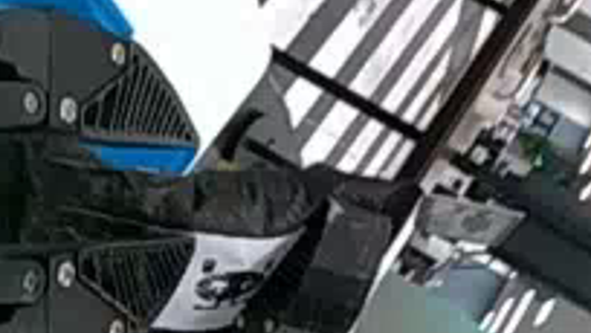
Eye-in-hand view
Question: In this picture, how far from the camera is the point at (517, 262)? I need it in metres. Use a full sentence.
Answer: From where the picture was taken, the point at (517, 262) is about 1.825 metres away.

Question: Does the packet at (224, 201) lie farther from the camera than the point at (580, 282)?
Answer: no

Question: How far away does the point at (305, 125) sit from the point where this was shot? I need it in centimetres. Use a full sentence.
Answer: The point at (305, 125) has a depth from the camera of 371.6 centimetres.

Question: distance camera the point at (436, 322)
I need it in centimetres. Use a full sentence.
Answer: The point at (436, 322) sits 248.0 centimetres from the camera.

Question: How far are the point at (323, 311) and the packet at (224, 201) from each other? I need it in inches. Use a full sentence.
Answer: Measured point to point, the point at (323, 311) and the packet at (224, 201) are 1.9 inches apart.

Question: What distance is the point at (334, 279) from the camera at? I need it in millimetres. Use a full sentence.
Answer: Measured from the camera, the point at (334, 279) is 201 millimetres away.

